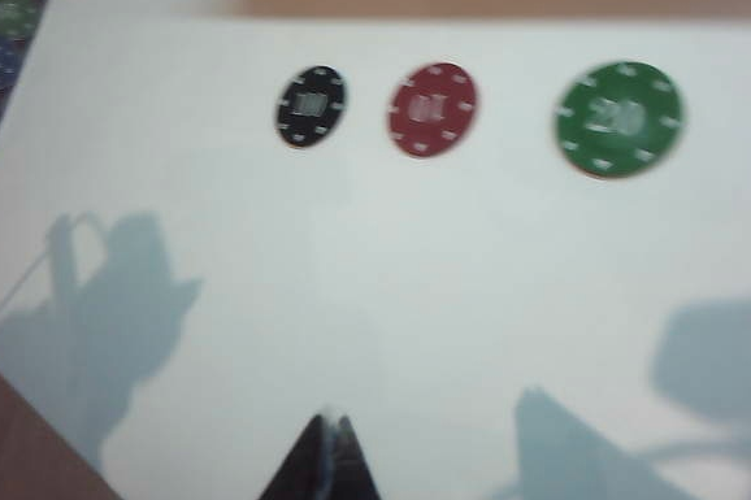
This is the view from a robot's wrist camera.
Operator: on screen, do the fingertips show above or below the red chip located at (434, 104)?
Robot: Below
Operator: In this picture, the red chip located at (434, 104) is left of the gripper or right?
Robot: Right
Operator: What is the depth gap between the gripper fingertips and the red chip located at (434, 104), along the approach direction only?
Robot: 0.150 meters
